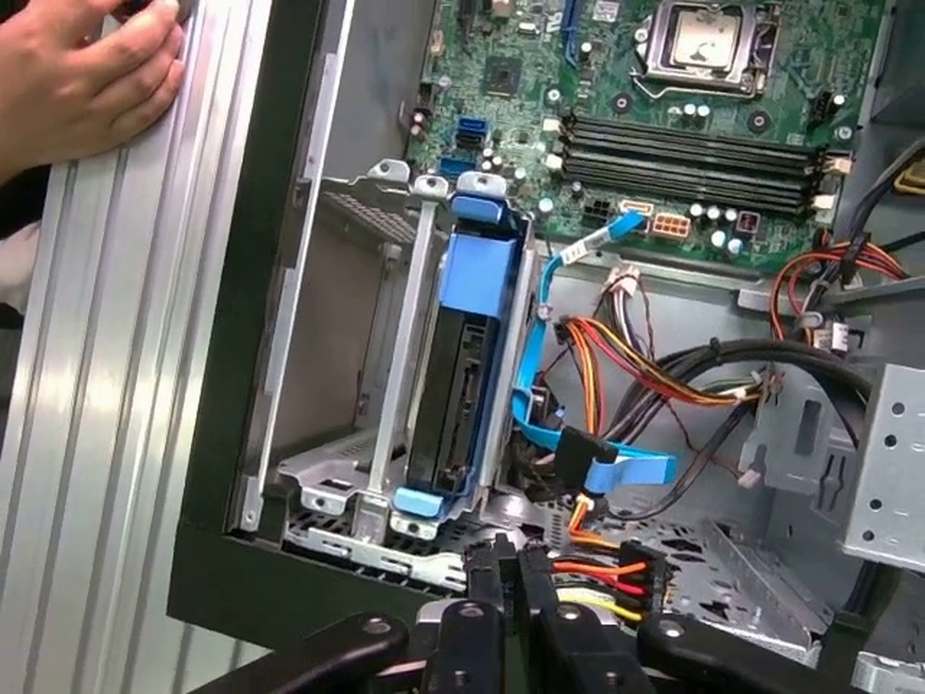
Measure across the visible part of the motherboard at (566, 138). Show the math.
Real size ≈ 24.8 cm
Endpoints: (409, 138), (854, 138)
Apparent size = 854 − 409 = 445 px
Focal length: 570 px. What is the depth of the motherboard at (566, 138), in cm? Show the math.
Distance = focal length × real size ÷ apparent size = 570 × 24.8 ÷ 445 = 31.8 cm
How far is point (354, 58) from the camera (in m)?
0.264
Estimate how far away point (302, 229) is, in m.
0.202
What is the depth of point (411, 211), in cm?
25.0
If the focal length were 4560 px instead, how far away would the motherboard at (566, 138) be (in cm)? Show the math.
Distance = focal length × real size ÷ apparent size = 4560 × 24.8 ÷ 445 = 254.1 cm
